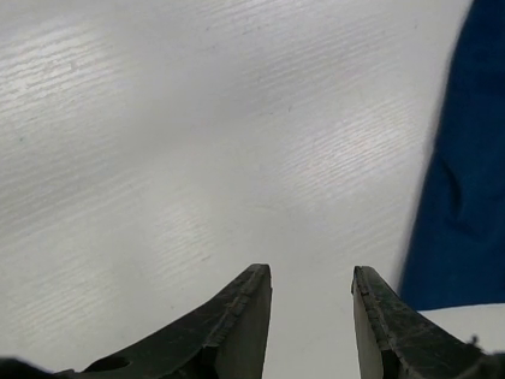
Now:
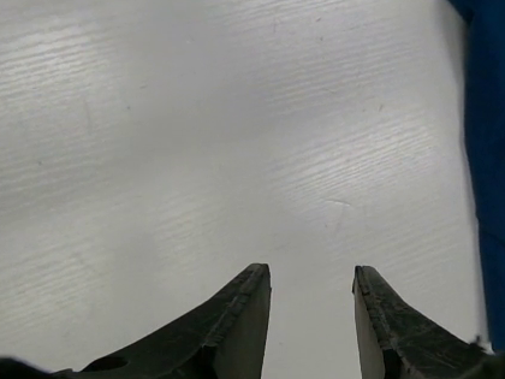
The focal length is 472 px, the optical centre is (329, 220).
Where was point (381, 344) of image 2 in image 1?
on the gripper
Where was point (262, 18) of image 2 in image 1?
[145, 35]
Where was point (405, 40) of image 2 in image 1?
[302, 37]
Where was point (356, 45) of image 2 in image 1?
[250, 49]
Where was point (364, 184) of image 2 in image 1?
[283, 186]
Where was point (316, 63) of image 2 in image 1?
[210, 72]
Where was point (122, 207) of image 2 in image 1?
[33, 237]
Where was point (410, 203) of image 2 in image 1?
[335, 200]
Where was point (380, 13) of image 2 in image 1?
[270, 14]
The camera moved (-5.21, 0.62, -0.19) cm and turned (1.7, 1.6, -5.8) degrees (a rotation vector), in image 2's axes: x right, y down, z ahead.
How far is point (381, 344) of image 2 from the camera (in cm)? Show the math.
In image 1: it moves with the camera, so can't triangulate
Estimated depth ≈ 8.7 cm
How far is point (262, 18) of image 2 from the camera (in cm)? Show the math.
In image 1: (145, 35)
Lens distortion: small
With the camera's turn undone = (145, 35) rotated by (-1.7, -1.6, 5.8) degrees = (151, 31)
Disparity in x = 151 - 262 = -111 px
Pixels from centre = 151 - 329 = -178 px
Depth = (focal length · move right - pixels from centre · move ahead) / disparity = (472 · (-5.21) - (-178) · (-0.19)) / (-111) = (-2459.12 - 33.82) / (-111) = -2492.94 / (-111) = 22.5 cm
